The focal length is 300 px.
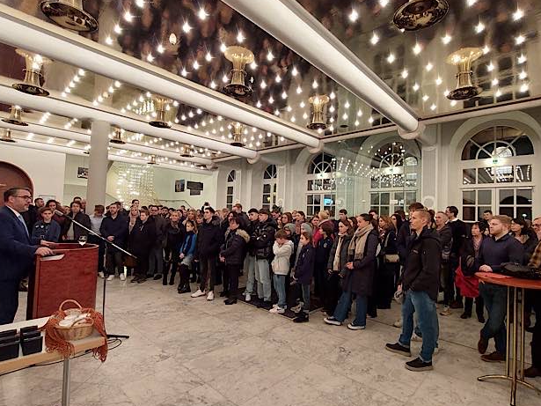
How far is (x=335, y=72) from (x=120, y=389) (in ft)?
15.5

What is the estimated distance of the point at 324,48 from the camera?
4.16m

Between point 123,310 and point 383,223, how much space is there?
4.28 metres

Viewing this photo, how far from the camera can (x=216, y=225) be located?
5.61 metres

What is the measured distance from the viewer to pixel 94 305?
3.77 metres

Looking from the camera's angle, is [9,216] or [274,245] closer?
[9,216]

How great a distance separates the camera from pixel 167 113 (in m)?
8.70

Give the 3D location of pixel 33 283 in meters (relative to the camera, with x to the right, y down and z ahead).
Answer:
(-2.27, 0.77, 3.14)

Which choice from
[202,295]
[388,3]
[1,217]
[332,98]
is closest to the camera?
[1,217]

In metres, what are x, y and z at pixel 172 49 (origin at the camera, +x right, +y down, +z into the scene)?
(-1.56, -2.50, 5.09)

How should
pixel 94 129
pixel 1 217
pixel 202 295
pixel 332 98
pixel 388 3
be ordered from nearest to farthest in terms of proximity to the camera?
pixel 1 217, pixel 388 3, pixel 202 295, pixel 332 98, pixel 94 129

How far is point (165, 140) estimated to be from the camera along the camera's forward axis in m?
11.9

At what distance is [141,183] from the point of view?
20.3 metres

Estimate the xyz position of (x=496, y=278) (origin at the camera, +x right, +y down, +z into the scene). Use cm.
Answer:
(185, 62, 231)

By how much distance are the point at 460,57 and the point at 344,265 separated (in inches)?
154

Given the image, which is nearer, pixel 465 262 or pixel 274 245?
pixel 465 262

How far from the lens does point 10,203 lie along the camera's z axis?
3135mm

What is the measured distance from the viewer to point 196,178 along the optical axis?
70.4 feet

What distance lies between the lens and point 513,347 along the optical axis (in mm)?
2481

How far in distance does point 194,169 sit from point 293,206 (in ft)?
26.3

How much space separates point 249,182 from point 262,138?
4263 mm

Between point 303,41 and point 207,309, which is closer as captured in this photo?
point 303,41

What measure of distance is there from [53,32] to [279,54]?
131 inches
